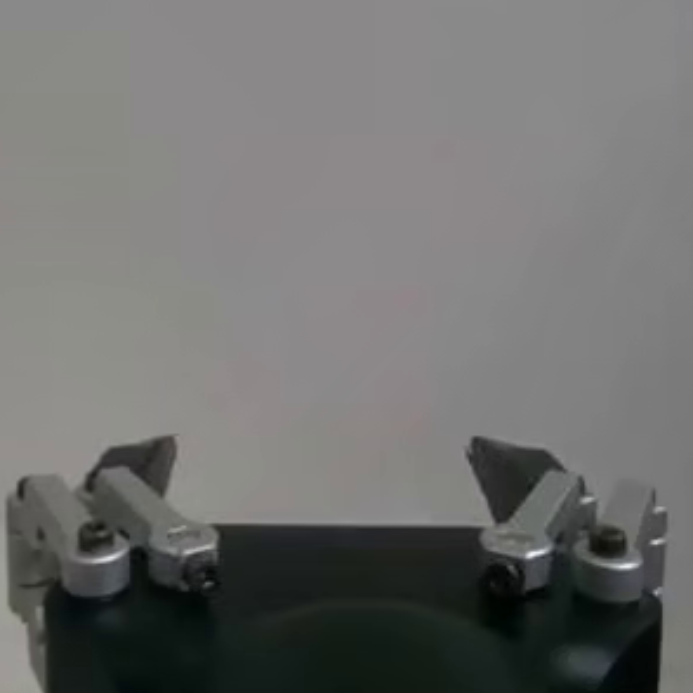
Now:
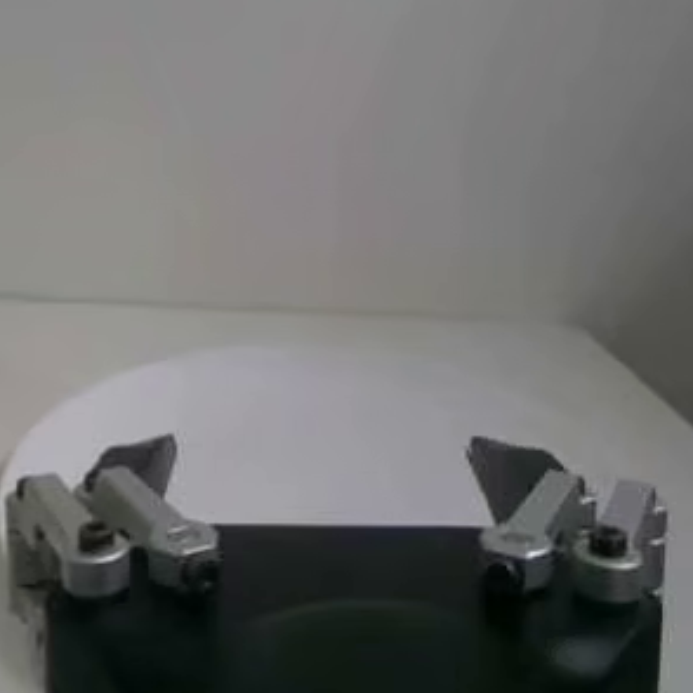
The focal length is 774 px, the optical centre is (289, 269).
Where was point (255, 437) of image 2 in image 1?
out of view
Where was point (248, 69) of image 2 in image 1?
[314, 299]
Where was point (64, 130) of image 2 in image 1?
[93, 343]
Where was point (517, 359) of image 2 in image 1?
out of view
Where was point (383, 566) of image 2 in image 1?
on the gripper
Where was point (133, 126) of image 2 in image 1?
[170, 349]
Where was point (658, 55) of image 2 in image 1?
out of view
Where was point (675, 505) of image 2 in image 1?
out of view
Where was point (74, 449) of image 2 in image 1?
out of view
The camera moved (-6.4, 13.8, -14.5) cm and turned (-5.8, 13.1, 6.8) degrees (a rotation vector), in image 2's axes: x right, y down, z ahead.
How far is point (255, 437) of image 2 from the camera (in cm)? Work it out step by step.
Match in image 1: out of view, so can't triangulate
Depth ≈ 46.0 cm
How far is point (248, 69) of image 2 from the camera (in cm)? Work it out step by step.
Match in image 1: (314, 299)
Lens distortion: small
Corrected for the turn = (314, 299) rotated by (5.8, -13.1, -6.8) degrees = (134, 228)
Parallax in y = 228 - 69 = 159 px
Pixels from centre = 228 - 269 = -41 px
Depth = (focal length * move down - pixels from centre * move ahead) / parallax = (774 * 13.8 - (-41) * (-14.5)) / 159 = (10681.2 - 594.5) / 159 = 10086.7 / 159 = 63.4 cm
